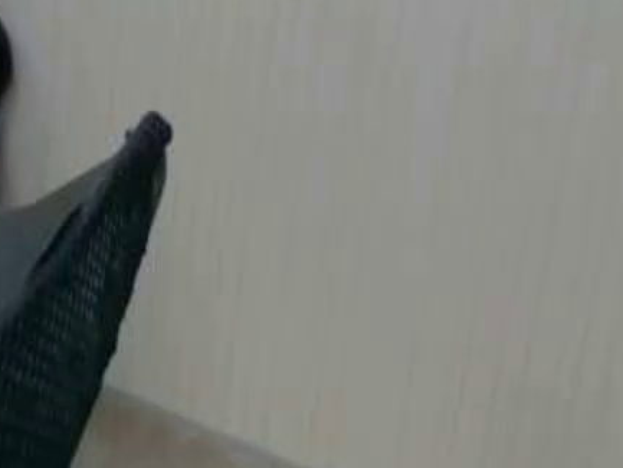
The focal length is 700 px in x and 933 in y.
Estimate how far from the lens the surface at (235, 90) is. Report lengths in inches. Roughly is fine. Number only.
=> 38
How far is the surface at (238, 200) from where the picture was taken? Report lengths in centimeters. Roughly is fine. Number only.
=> 99
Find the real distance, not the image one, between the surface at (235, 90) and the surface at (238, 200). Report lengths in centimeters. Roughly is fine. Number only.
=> 11
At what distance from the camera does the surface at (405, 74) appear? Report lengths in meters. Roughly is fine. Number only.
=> 0.89
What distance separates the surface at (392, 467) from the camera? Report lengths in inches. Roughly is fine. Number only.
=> 39
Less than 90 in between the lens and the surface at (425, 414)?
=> Yes
